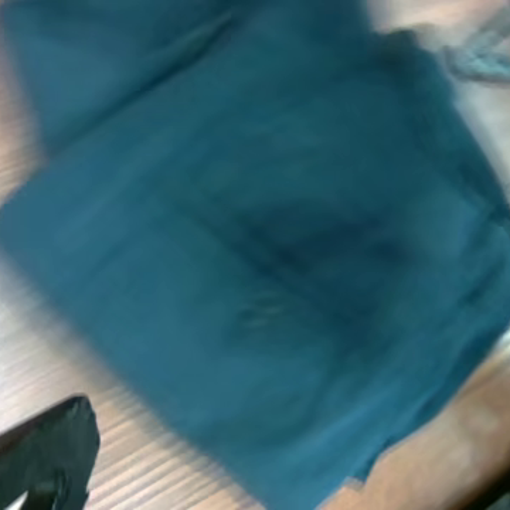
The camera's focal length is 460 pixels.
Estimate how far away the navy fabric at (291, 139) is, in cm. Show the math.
True size ≈ 26.8 cm
Edge pixels: (85, 336), (404, 32)
Size in the image = √((404 - 85)² + (336 - 32)²) = 441 px
Depth = focal length · true size / size in the image = 460 · 26.8 / 441 = 28.0 cm
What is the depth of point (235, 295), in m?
0.278
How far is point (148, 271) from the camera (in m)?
0.258
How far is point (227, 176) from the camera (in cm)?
26.8
